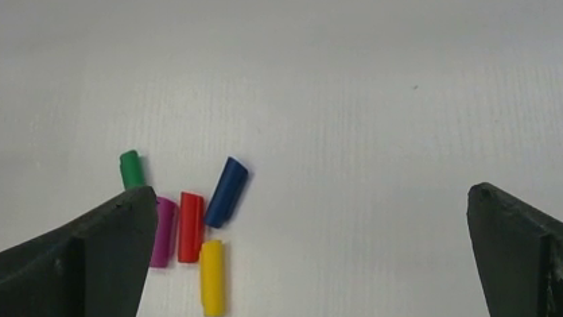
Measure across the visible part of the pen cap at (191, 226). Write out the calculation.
Actual size ≈ 4.0 cm
Edges: (191, 193), (191, 263)
Apparent size = 263 − 193 = 70 px
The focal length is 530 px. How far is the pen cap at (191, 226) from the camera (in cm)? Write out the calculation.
Depth = focal length × actual size ÷ apparent size = 530 × 4.0 ÷ 70 = 30.3 cm
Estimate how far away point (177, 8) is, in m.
0.36
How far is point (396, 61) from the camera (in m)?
0.32
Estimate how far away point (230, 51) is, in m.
0.34
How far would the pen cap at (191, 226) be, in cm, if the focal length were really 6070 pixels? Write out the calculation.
Depth = focal length × actual size ÷ apparent size = 6070 × 4.0 ÷ 70 = 346.9 cm
